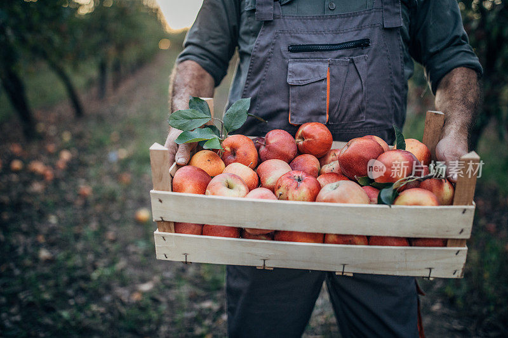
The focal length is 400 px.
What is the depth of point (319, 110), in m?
0.825
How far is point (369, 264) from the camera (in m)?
0.630
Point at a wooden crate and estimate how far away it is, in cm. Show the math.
Location: (315, 222)
Opposite edges: (155, 220), (470, 230)
Span in pixels = √((470 - 155)² + (230 - 220)²) = 315 px
Physical span ≈ 49.3 cm
Distance from the camera = focal length × physical span / span in pixels = 400 × 49.3 / 315 = 62.6 cm
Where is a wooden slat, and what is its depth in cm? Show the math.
Location: (315, 215)
Opposite edges: (153, 208), (470, 223)
Span in pixels = √((470 - 153)² + (223 - 208)²) = 317 px
Physical span ≈ 48.6 cm
Distance from the camera = focal length × physical span / span in pixels = 400 × 48.6 / 317 = 61.3 cm
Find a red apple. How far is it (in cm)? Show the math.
Location: (343, 193)
Opposite edges: (319, 192), (367, 195)
Span in pixels = √((367 - 319)² + (195 - 192)²) = 48 px
Physical span ≈ 7.7 cm
Distance from the camera = focal length × physical span / span in pixels = 400 × 7.7 / 48 = 64.2 cm
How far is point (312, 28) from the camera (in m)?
0.814
